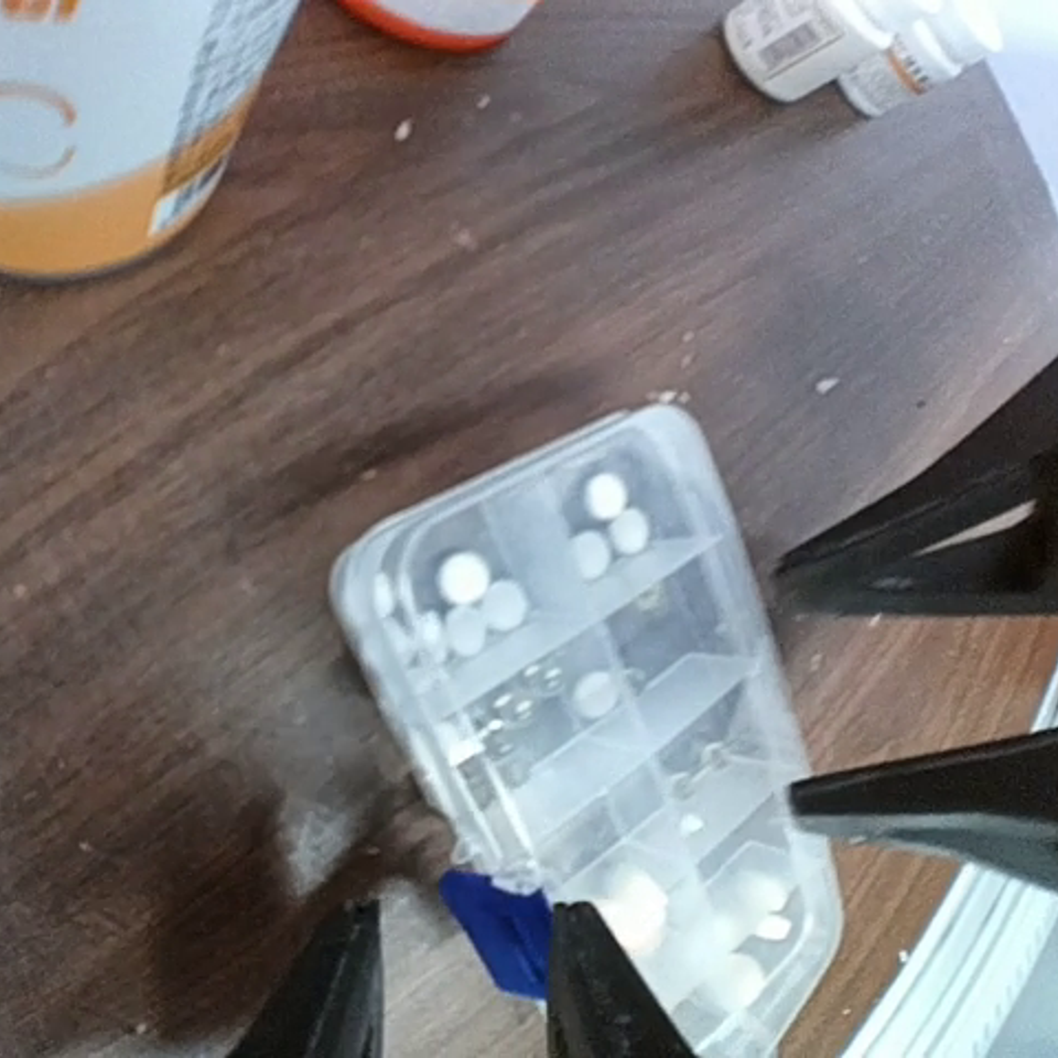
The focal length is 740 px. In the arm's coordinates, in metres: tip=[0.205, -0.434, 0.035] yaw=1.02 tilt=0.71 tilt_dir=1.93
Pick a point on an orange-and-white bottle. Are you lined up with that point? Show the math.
Orange-and-white bottle: at (65, 131)
Going straight down, the gripper lands at: (397, 885)
Gap right in the image ≈ -0.056 m
Gap up in the image ≈ 0.090 m
Image right, in the arm's axes = (cos(yaw), sin(yaw)) = (cos(1.02), sin(1.02)) = (0.523, 0.852)
Image up, in the arm's axes = (-sin(yaw), cos(yaw)) = (-0.852, 0.523)
Move = gap right × image right + gap up × image up = -0.056 × (0.523, 0.852) + 0.090 × (-0.852, 0.523) = (-0.106, -0.001) m
Goal = tip + move = (0.205, -0.434) + (-0.106, -0.001) = (0.099, -0.435) m
Length of the move = √((-0.106)² + (-0.001)²) = 0.106 m
Lined up (within 0.02 m)? 0.106 ≥ 0.02, so no
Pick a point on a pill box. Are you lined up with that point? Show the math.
Pill box: at (602, 737)
Going straight down, the gripper lands at: (397, 885)
Gap right in the image ≈ 0.038 m
Gap up in the image ≈ 0.024 m
Image right, in the arm's axes = (cos(yaw), sin(yaw)) = (cos(1.02), sin(1.02)) = (0.523, 0.852)
Image up, in the arm's axes = (-sin(yaw), cos(yaw)) = (-0.852, 0.523)
Move = gap right × image right + gap up × image up = 0.038 × (0.523, 0.852) + 0.024 × (-0.852, 0.523) = (-0.001, 0.045) m
Goal = tip + move = (0.205, -0.434) + (-0.001, 0.045) = (0.204, -0.389) m
Length of the move = √((-0.001)² + 0.045²) = 0.045 m
Lined up (within 0.02 m)? 0.045 ≥ 0.02, so no
